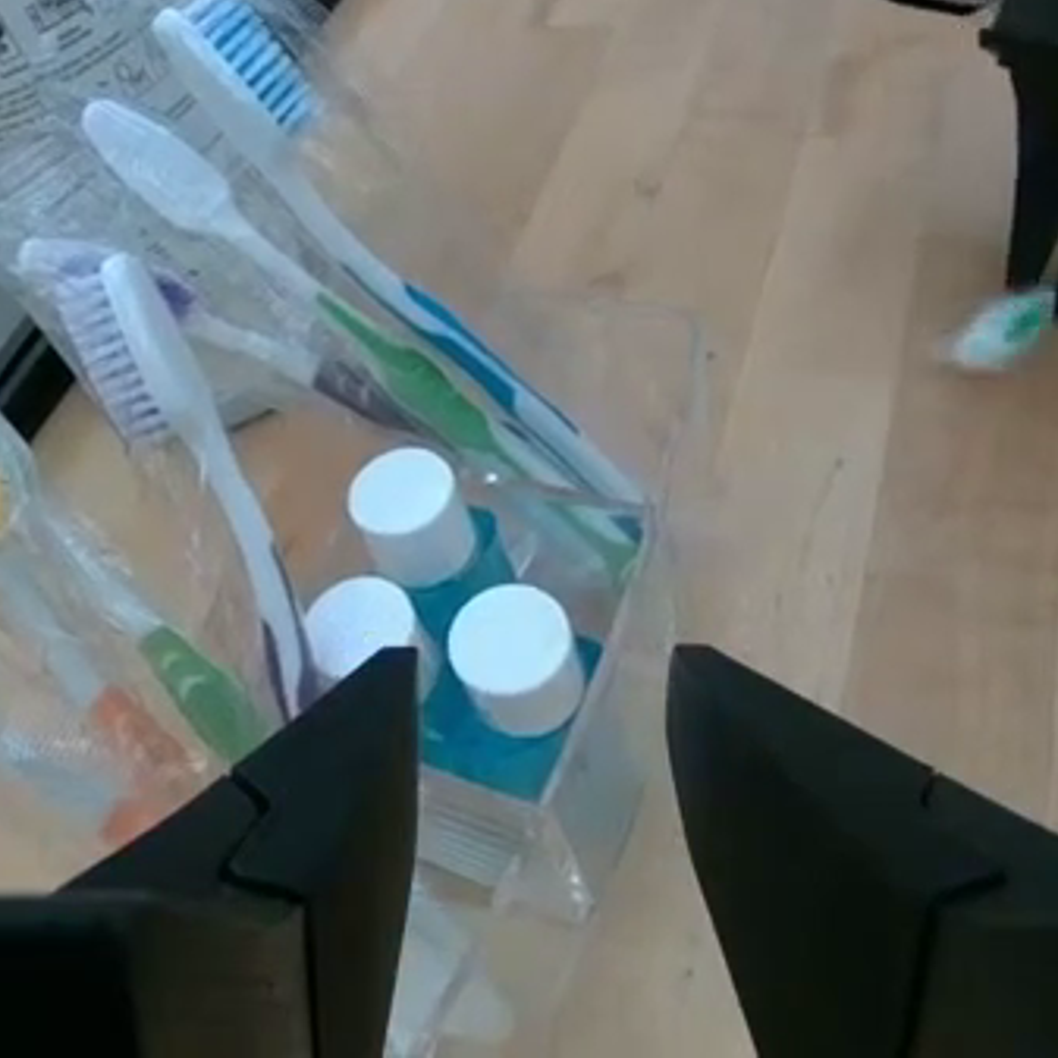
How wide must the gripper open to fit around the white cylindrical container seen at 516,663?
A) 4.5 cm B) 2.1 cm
B
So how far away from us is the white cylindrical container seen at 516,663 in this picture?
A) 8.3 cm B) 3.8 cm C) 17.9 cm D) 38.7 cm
C
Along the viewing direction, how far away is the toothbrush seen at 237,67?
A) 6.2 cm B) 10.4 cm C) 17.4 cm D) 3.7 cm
C
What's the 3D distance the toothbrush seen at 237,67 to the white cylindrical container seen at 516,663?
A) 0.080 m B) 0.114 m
B
